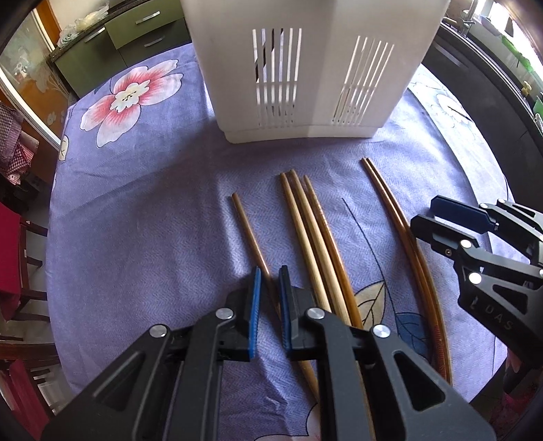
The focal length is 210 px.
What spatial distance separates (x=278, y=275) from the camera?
128mm

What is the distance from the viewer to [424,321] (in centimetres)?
11.4

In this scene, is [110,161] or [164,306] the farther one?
[110,161]

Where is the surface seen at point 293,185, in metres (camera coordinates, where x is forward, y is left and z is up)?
(0.147, -0.015, 0.024)

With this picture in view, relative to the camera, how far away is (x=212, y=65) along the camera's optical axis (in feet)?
0.282

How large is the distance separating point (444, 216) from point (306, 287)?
127mm

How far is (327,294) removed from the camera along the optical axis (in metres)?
0.123

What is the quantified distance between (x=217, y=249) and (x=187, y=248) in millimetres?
21

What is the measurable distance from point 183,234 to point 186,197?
0.091 feet

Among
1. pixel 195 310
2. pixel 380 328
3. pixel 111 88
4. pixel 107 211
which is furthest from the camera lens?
pixel 111 88

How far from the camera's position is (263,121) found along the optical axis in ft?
0.445

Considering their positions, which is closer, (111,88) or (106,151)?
(106,151)

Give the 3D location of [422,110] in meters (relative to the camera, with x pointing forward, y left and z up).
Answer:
(0.183, -0.185, 0.134)

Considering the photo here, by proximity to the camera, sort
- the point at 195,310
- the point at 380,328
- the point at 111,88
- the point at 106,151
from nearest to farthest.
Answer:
1. the point at 380,328
2. the point at 195,310
3. the point at 106,151
4. the point at 111,88

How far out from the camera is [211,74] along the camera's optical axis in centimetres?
9.2

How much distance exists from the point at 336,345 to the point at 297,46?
0.431 feet

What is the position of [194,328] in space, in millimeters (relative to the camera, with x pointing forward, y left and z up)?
(69, 29, -41)

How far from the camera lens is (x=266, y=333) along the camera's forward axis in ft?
0.382

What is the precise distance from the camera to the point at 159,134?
16.6cm

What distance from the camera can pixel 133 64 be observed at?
24.1 centimetres

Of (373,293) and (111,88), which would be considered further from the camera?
(111,88)

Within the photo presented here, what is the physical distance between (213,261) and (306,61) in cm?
13.1

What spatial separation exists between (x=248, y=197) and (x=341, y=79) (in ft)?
0.326
